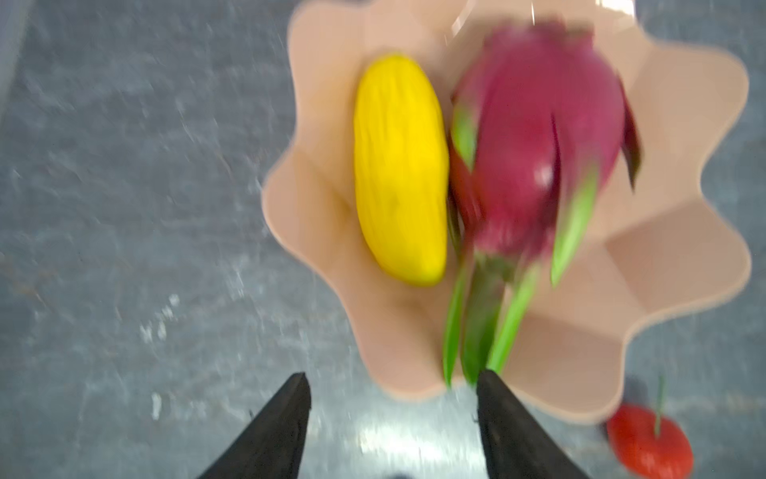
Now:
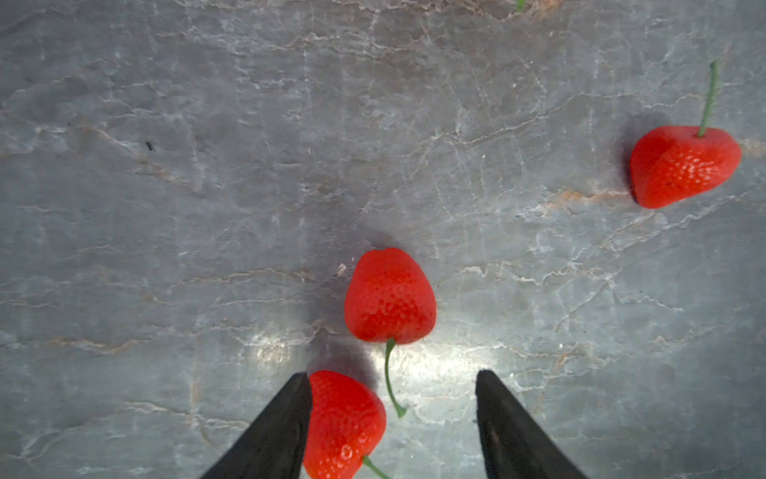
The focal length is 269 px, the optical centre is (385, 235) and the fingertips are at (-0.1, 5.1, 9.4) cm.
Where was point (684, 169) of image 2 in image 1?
[646, 465]
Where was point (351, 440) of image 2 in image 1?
out of view
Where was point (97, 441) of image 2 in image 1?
out of view
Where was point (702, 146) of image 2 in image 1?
[656, 449]
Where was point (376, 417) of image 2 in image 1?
out of view
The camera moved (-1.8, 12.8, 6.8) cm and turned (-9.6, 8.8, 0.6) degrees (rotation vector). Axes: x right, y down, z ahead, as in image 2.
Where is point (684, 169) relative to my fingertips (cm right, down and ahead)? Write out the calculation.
Same point in image 1: (646, 465)
Lens distortion: small, but non-square pixels can throw off triangulation
Depth by eye ≈ 13.3 cm
Right of the camera ≈ 14.8 cm
Down from the camera ≈ -3.1 cm
Offset = (right, down, depth) − fingertips = (14.8, -3.1, 13.3) − (-0.1, 5.1, 9.4) = (14.9, -8.2, 3.9) cm
Is that point where the fingertips would close? no
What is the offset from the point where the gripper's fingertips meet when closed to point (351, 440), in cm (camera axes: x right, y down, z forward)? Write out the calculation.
Same point in image 1: out of view, so can't triangulate
Depth by eye ≈ 11.1 cm
Right of the camera ≈ -1.4 cm
Down from the camera ≈ 7.9 cm
Offset = (right, down, depth) − fingertips = (-1.4, 7.9, 11.1) − (-0.1, 5.1, 9.4) = (-1.3, 2.8, 1.7) cm
Is that point where the fingertips would close? no
